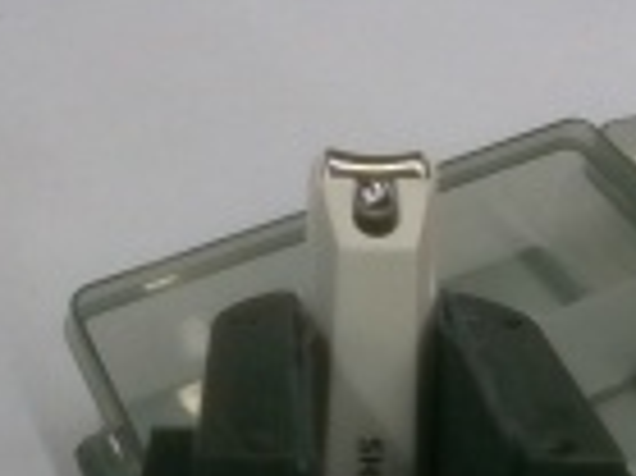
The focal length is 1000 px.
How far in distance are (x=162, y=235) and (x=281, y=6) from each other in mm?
108

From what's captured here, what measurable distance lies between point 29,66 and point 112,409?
0.544 feet

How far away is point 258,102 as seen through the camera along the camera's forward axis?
30.5 centimetres

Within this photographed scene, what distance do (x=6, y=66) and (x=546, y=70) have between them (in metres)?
0.169

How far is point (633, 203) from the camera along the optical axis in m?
0.235

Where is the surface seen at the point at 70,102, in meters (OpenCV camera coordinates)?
(-0.075, -0.041, 0.301)

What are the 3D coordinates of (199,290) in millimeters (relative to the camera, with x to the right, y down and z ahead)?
(-25, 11, 207)

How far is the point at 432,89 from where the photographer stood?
31.4 cm

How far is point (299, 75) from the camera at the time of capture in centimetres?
31.5

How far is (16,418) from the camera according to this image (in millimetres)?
223

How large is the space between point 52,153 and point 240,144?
0.177 feet

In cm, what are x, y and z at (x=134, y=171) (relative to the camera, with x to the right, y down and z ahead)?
(-5.2, -1.9, 28.2)

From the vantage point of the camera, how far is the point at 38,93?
0.991 feet

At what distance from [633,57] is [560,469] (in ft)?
0.927

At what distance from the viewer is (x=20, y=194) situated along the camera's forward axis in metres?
0.273

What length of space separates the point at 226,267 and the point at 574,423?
14.0 centimetres

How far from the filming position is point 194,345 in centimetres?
21.1

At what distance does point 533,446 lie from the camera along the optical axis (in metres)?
0.071
